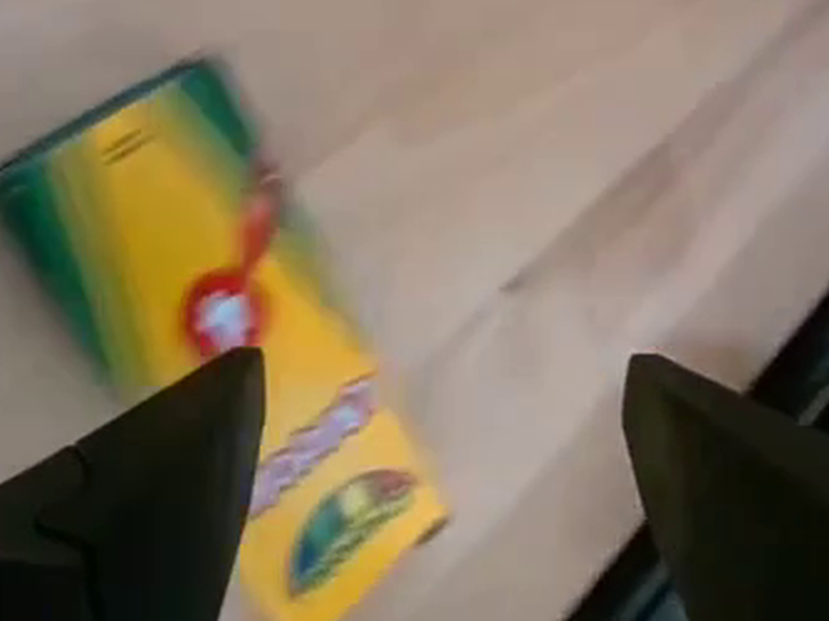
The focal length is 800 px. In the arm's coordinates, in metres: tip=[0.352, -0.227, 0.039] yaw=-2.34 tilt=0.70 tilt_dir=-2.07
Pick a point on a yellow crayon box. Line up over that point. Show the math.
Yellow crayon box: at (152, 216)
Going straight down, the gripper lands at: (304, 333)
Gap right in the picture ~ -0.026 m
Gap up in the picture ~ 0.022 m
Picture right, in the arm's axes = (cos(yaw), sin(yaw)) = (cos(-2.34), sin(-2.34)) = (-0.696, -0.718)
Picture up, in the arm's axes = (-sin(yaw), cos(yaw)) = (0.718, -0.696)
Move = gap right * picture right + gap up * picture up = -0.026 * (-0.696, -0.718) + 0.022 * (0.718, -0.696) = (0.034, 0.003) m
Goal = tip + move = (0.352, -0.227) + (0.034, 0.003) = (0.386, -0.224) m
Distance to move = sqrt(0.034**2 + 0.003**2) = 0.034 m
Lined up before the move (within 0.02 m)? 0.034 >= 0.02, so no
